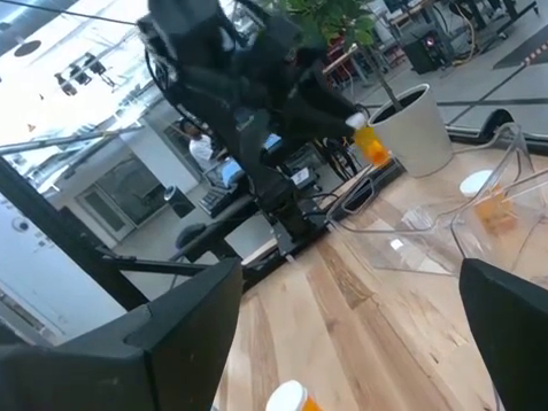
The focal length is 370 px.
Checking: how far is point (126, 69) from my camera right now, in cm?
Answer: 463.0 cm.
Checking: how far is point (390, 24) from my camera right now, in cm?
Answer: 494.3 cm.
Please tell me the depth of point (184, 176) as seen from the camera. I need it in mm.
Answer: 5011 mm.
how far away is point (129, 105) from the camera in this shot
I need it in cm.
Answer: 470.5 cm.
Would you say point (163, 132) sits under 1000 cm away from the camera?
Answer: Yes.
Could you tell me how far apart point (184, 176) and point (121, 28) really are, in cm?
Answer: 185.5 cm.
